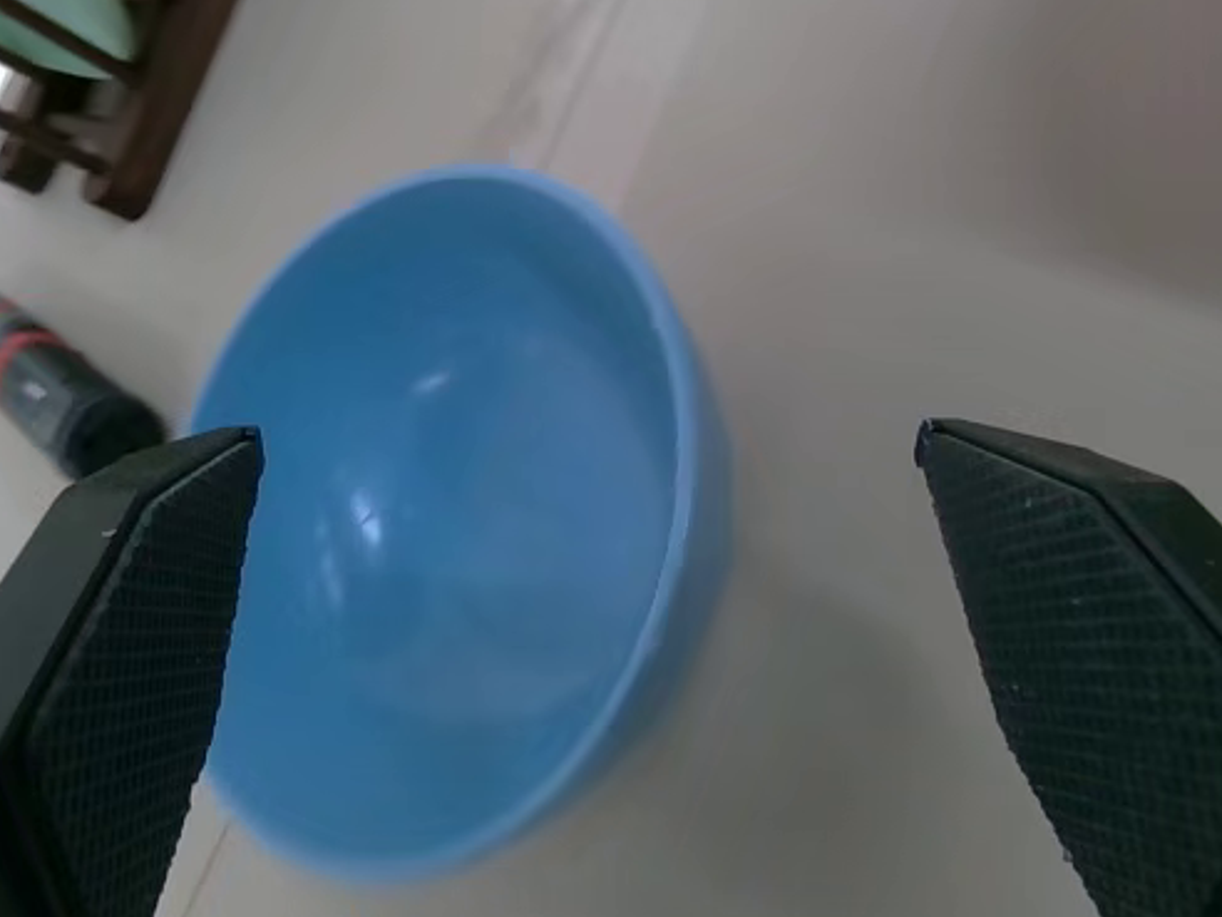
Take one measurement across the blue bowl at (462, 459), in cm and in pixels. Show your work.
Physical size ≈ 13.1 cm
Endpoints: (450, 171), (479, 853)
Size in the image = √((479 − 450)² + (853 − 171)²) = 683 px
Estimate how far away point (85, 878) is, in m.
0.07
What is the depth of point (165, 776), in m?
0.08
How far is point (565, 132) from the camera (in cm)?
25.6
